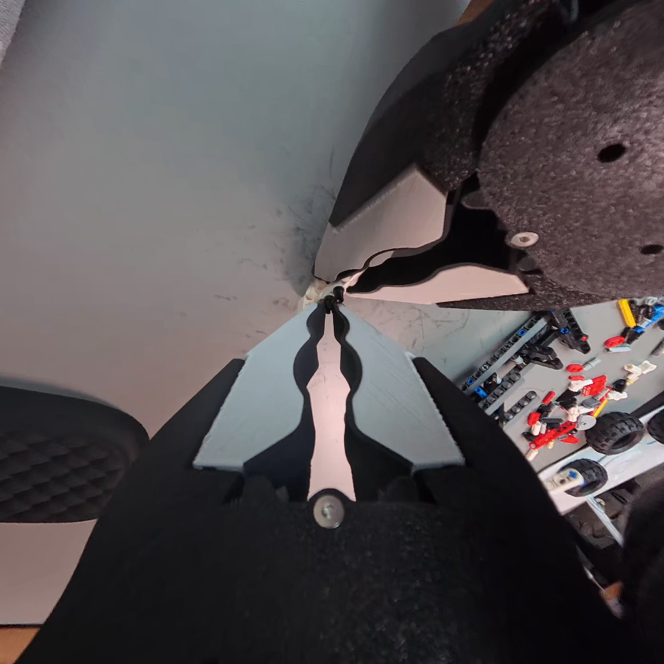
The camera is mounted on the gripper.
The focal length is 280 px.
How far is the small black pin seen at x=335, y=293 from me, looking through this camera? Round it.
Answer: 14 cm
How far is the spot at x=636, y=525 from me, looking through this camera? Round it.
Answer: 4 cm
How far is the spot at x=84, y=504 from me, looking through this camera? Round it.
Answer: 22 cm
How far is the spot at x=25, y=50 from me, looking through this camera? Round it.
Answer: 11 cm
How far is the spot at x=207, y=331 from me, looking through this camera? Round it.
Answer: 18 cm
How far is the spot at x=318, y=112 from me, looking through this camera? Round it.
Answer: 14 cm
